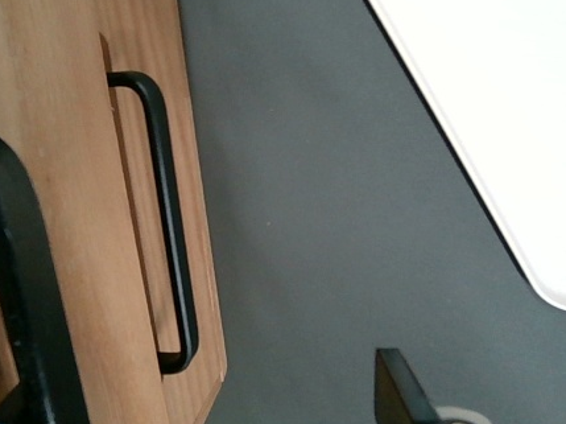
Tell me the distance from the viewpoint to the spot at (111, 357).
201 millimetres
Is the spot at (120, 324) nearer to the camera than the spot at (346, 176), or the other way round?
the spot at (120, 324)
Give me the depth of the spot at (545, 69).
320 millimetres
